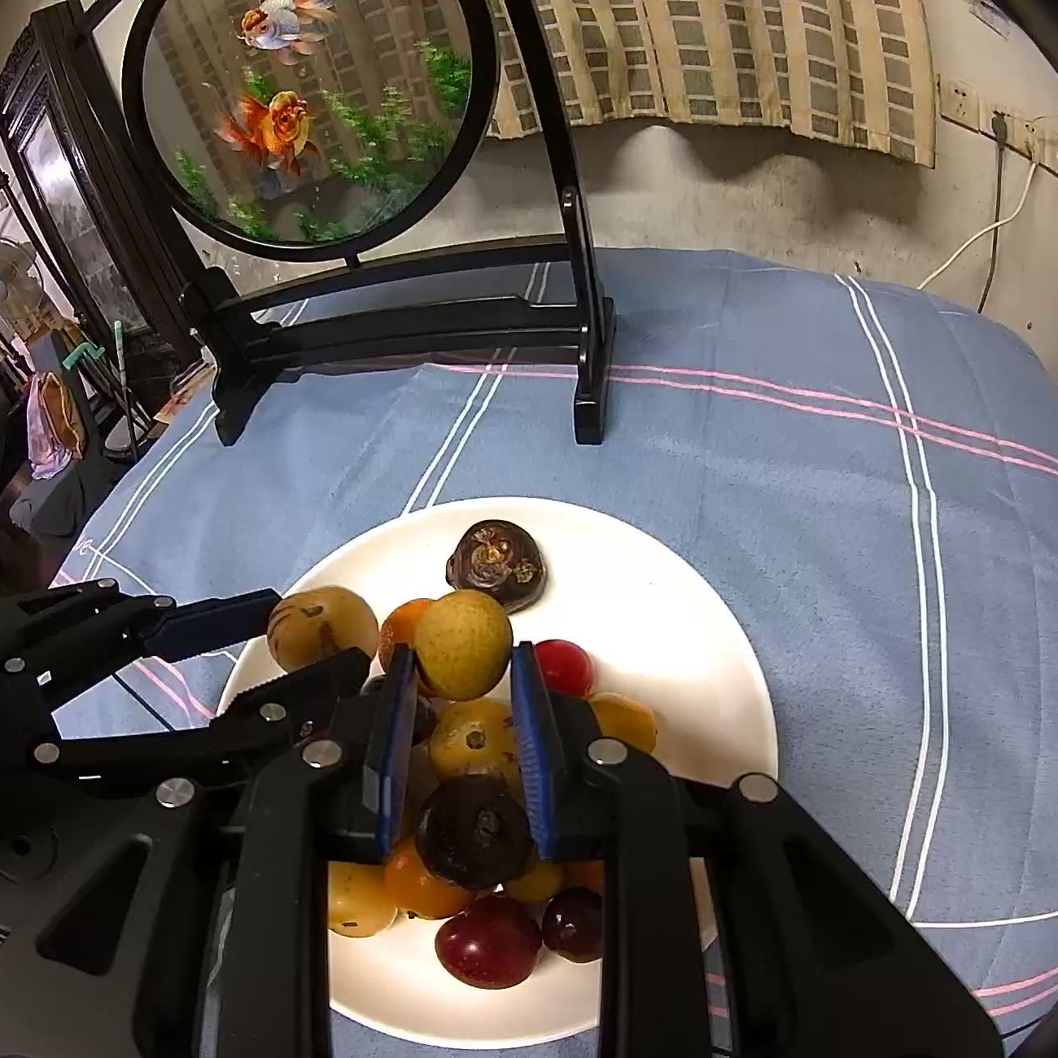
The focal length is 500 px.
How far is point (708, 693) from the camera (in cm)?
17.9
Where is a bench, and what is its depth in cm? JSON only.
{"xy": [758, 456], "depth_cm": 25.4}
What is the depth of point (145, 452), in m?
1.59
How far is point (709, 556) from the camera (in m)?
0.23
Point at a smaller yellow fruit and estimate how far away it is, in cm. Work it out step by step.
Location: (463, 645)
Endpoints: (449, 593), (479, 696)
Span in pixels = √((479 - 449)² + (696 - 593)²) = 107 px
Physical span ≈ 2.6 cm
Distance = focal length × physical span / span in pixels = 500 × 2.6 / 107 = 12.1 cm
